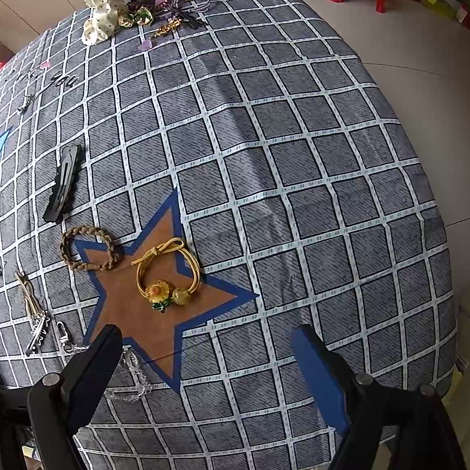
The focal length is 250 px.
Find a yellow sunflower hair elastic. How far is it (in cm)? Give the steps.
Location: (160, 293)
Opposite edges: (150, 249), (186, 302)
Span in the image = √((186 - 150)² + (302 - 249)²) = 64 px
Actual span ≈ 4.9 cm
Depth = focal length · actual span / span in the image = 250 · 4.9 / 64 = 19.1 cm
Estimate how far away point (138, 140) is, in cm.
20.0
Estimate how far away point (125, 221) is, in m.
0.20
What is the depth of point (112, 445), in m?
0.20
